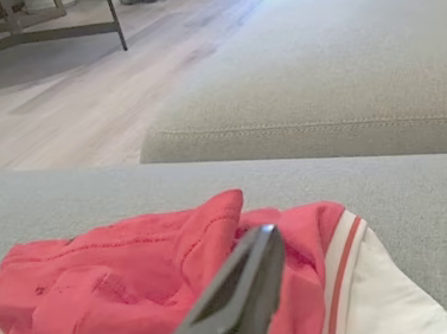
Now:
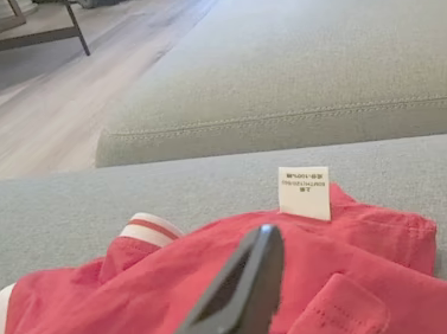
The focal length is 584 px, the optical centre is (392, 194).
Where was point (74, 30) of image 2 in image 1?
[113, 25]
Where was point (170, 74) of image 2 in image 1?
[215, 77]
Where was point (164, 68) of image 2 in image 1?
[209, 71]
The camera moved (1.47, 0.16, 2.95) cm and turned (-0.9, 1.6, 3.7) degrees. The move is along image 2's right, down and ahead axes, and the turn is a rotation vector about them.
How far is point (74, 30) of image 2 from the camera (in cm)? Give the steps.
Match in image 1: (113, 25)
Lens distortion: small
Corrected for the turn = (113, 25) rotated by (0.9, -1.6, -3.7) degrees = (81, 32)
Parallax in x = 81 - 74 = 7 px, too small to triangulate
Depth by eye ≈ 222.9 cm
